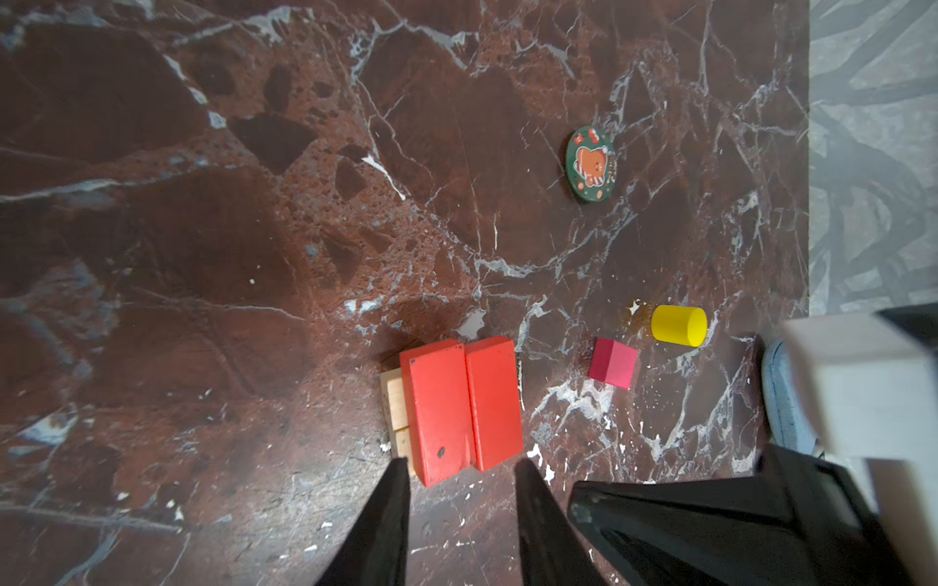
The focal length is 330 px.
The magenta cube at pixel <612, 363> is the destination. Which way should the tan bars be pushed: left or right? Right.
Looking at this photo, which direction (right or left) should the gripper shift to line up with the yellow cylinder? Right.
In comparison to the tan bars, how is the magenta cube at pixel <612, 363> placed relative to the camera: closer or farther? Farther.
